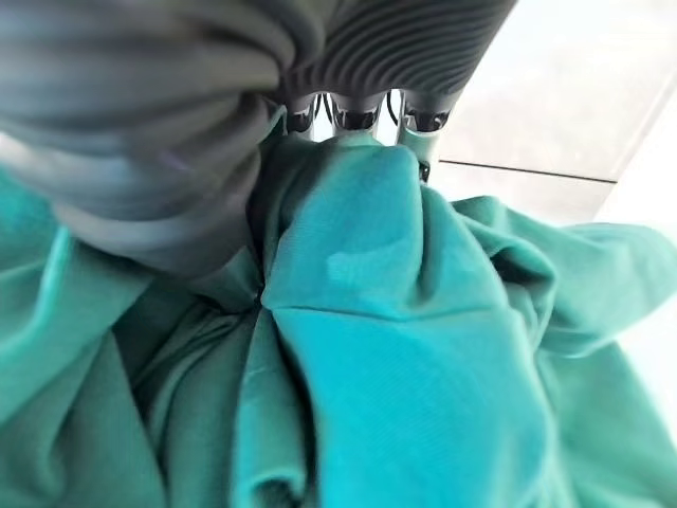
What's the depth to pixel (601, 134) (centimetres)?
47.1
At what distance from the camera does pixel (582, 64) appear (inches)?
17.0
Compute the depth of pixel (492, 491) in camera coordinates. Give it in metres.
0.054
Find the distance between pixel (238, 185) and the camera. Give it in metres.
0.064
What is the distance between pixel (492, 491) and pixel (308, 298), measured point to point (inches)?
1.8
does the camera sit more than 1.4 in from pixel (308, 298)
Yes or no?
yes
